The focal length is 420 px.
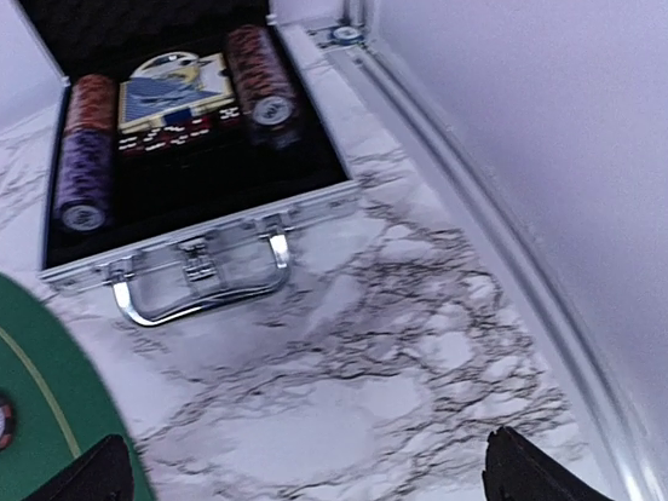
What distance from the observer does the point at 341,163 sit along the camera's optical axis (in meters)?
0.251

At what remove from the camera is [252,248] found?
24.7 centimetres

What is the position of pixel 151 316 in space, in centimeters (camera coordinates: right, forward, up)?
(-10.7, 22.9, -3.9)

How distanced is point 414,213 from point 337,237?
0.054m

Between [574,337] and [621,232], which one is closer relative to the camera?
[621,232]

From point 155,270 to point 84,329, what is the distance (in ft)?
0.202

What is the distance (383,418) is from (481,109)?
0.784 feet

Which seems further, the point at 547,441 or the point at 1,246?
the point at 1,246

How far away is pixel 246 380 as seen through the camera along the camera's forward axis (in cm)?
21.5

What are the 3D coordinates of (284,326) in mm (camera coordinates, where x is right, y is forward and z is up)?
(-27, 231, -43)

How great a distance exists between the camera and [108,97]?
284mm

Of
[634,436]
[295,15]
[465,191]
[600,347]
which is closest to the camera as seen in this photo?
[634,436]

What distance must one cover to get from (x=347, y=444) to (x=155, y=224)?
0.163 metres

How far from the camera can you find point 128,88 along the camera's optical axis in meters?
0.288

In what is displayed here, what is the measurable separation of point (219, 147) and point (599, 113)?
24.6 cm

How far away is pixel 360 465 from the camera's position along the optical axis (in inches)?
7.63

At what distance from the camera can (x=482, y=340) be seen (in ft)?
0.748

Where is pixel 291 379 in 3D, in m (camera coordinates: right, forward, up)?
(-0.023, 0.216, -0.069)

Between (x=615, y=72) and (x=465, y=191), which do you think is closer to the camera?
(x=615, y=72)

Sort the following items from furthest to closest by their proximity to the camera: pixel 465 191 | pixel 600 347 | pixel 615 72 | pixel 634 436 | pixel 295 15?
pixel 295 15 > pixel 465 191 > pixel 600 347 > pixel 634 436 > pixel 615 72

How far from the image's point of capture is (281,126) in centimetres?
27.1

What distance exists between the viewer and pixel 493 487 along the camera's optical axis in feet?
0.297

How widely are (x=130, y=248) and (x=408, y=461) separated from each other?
193 mm
